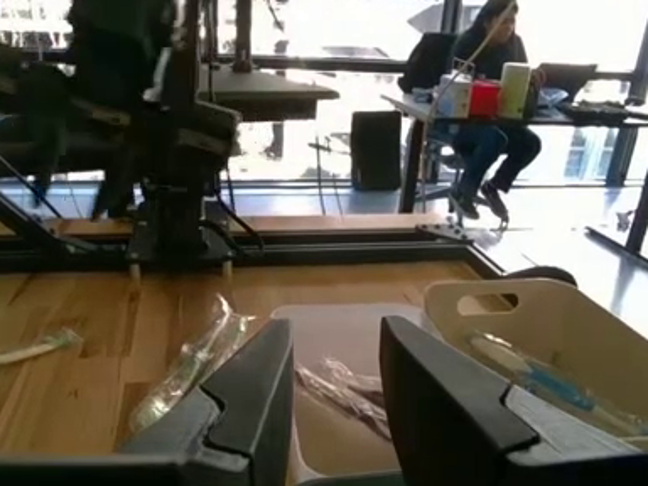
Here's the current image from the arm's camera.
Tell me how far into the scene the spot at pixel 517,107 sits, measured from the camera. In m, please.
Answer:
2.35
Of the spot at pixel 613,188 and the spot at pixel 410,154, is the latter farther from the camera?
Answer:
No.
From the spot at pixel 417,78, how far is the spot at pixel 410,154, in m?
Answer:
0.48
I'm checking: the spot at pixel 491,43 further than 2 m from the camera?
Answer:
Yes.
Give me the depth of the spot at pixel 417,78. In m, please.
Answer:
2.98
